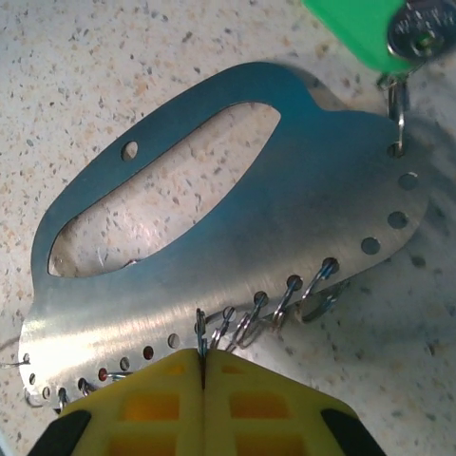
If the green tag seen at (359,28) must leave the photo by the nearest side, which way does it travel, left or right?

Right

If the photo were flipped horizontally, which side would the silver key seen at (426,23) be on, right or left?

Left

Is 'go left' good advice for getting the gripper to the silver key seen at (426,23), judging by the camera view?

No

